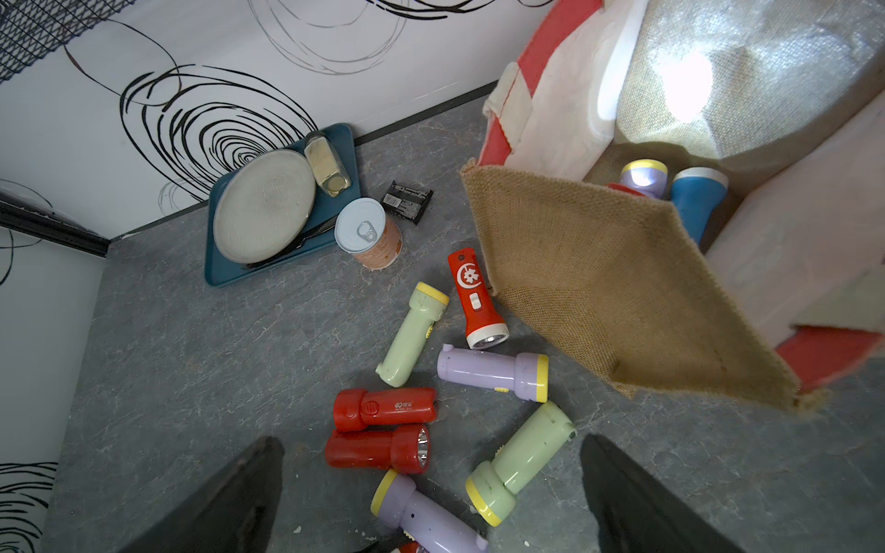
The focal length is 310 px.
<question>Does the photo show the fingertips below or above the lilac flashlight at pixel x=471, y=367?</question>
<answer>below</answer>
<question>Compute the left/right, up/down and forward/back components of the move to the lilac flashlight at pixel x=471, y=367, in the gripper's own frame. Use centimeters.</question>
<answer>right: 4.0 cm; down: 14.9 cm; forward: 20.0 cm</answer>
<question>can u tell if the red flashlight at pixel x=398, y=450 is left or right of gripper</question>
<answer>left</answer>
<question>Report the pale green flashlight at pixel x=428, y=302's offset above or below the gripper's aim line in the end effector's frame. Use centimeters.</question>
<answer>down: 10.4 cm</answer>
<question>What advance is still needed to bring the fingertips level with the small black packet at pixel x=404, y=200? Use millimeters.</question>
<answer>395 mm</answer>
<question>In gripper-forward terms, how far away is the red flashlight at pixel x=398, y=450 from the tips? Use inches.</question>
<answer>6.1 in</answer>
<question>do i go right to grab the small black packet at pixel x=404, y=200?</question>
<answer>nope</answer>
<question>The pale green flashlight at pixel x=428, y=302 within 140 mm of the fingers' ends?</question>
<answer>nope</answer>
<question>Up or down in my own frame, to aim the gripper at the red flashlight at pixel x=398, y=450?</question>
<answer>down</answer>
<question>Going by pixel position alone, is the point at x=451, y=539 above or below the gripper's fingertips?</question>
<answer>below</answer>
